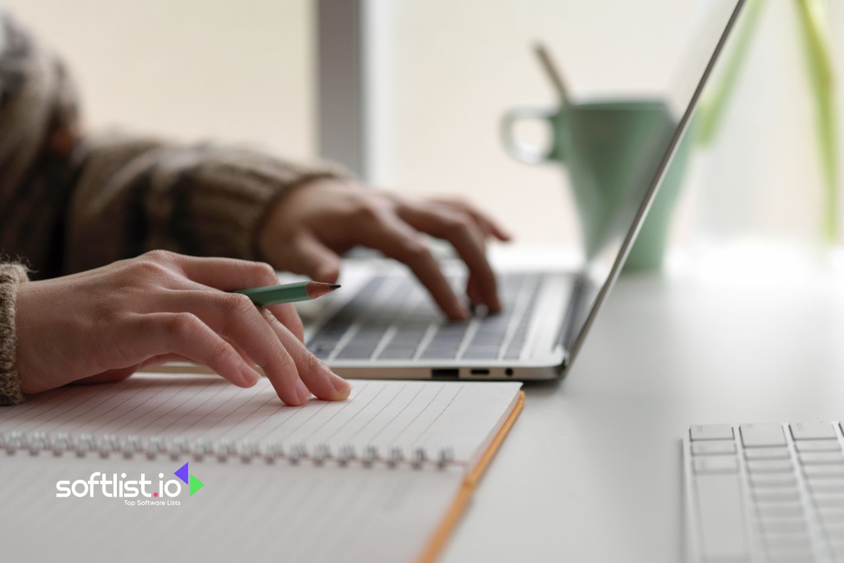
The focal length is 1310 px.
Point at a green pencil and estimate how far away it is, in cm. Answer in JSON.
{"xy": [288, 292], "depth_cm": 59.7}
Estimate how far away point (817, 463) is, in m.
0.507
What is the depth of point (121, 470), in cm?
51.5
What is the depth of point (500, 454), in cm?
55.0
